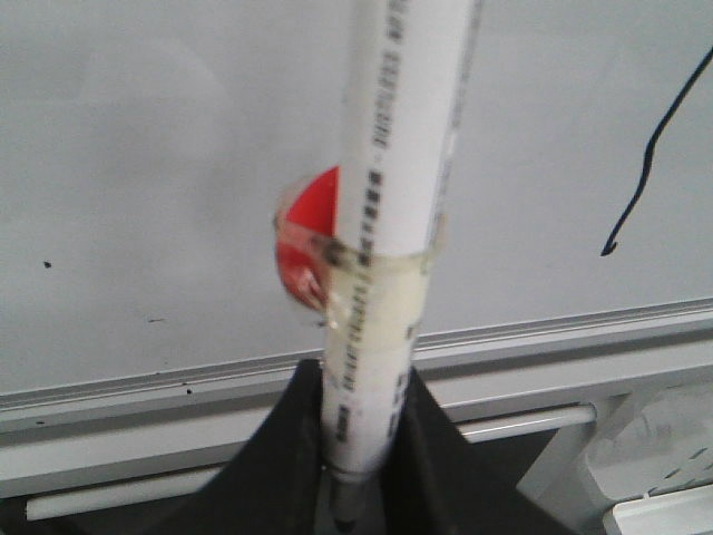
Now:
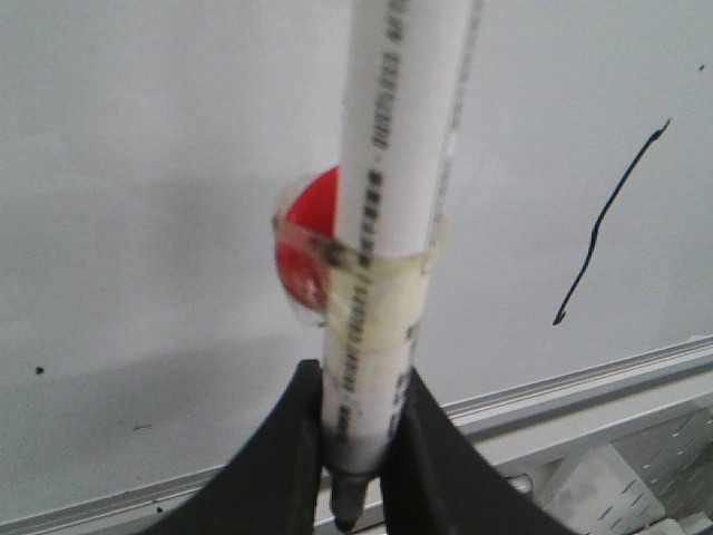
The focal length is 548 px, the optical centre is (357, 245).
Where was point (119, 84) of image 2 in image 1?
out of view
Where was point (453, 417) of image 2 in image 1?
[487, 341]
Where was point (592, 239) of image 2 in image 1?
[645, 160]
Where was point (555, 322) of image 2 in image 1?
[603, 253]
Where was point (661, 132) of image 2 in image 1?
out of view
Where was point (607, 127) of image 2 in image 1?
[653, 24]
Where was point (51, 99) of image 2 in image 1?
out of view
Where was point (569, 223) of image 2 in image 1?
[610, 142]
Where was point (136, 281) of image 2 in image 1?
[116, 190]
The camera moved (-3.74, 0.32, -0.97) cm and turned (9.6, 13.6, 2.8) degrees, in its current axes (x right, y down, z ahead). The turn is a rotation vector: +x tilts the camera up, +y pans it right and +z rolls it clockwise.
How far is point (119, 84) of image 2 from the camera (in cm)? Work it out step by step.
Match in image 1: out of view, so can't triangulate
Depth by eye ≈ 9.8 cm
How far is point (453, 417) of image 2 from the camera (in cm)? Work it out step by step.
Match in image 1: (487, 341)
Lens distortion: small
Without the rotation = (487, 341) rotated by (-9.6, -13.6, -2.8) degrees = (364, 432)
Shift in x = 364 - 453 = -89 px
Pixels from centre = 364 - 357 = 7 px
Depth = (focal length * move right - pixels from centre * move ahead) / shift = (548 * (-3.74) - 7 * (-0.97)) / (-89) = (-2049.52 - (-6.79)) / (-89) = -2042.73 / (-89) = 23.0 cm
